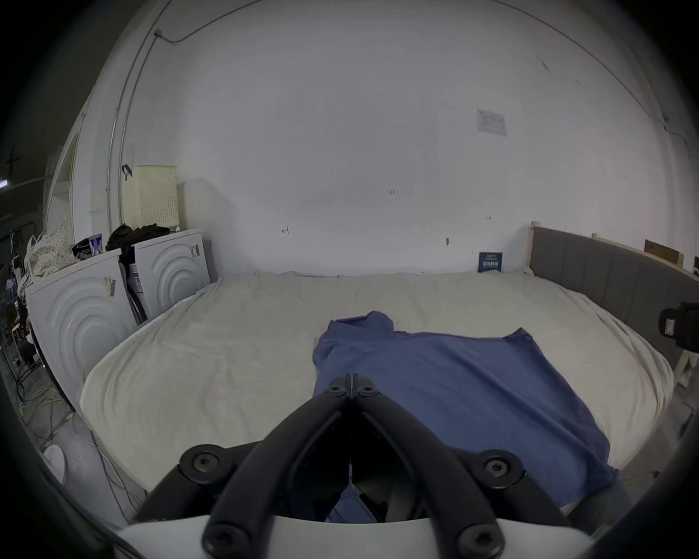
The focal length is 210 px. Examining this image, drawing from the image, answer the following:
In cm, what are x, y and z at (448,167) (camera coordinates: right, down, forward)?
(56.8, -65.1, 104.0)

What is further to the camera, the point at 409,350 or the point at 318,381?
the point at 409,350

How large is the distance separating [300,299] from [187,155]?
59.67 inches

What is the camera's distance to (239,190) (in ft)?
3.994

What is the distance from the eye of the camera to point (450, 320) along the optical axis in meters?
0.627

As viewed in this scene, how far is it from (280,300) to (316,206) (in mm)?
633

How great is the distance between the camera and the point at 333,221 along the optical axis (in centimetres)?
121.7

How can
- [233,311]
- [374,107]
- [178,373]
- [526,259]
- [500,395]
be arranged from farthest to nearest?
[526,259] > [374,107] > [233,311] > [178,373] > [500,395]

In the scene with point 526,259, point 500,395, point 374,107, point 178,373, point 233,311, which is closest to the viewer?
point 500,395

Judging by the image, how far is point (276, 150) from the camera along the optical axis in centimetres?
111.7

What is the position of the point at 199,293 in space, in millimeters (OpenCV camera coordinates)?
(-766, 68, 919)

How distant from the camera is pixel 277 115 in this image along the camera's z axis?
3.410ft

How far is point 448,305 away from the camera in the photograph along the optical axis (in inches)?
28.82

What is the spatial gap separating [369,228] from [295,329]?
778mm

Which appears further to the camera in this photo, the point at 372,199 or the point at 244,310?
the point at 372,199

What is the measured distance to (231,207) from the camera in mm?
1257

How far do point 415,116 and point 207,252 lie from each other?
167.7 centimetres

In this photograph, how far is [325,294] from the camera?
2.960 feet

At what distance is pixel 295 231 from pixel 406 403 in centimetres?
113.8

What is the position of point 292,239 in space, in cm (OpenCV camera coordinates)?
(-35.2, -24.8, 127.7)

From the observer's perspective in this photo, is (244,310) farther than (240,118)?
No

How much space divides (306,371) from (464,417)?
346 mm

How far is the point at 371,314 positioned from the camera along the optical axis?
25.63 inches
